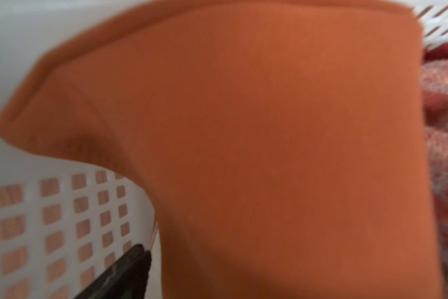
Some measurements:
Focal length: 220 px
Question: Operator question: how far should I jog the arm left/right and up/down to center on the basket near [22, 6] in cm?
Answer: 6.5 cm left, 8.9 cm up

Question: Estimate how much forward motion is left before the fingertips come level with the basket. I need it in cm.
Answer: approximately 0.6 cm

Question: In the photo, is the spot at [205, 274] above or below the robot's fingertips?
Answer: below

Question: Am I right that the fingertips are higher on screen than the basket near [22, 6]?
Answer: no

